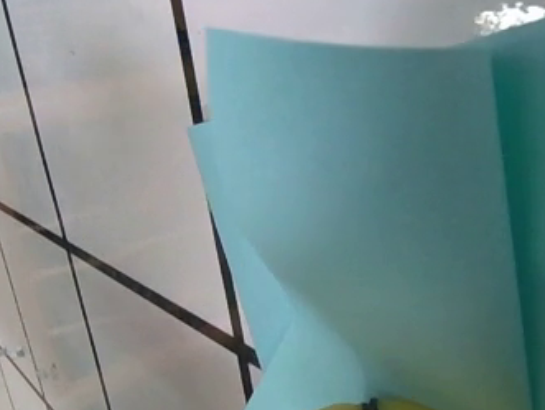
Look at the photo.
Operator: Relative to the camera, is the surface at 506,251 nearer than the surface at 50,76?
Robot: Yes.
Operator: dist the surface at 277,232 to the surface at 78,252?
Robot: 108 mm.
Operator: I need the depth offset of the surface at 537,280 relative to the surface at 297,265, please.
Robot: -36 mm.
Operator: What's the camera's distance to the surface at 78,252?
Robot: 199 mm.
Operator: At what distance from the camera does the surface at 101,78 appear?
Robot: 145 mm.
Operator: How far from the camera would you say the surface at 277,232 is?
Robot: 108 mm.
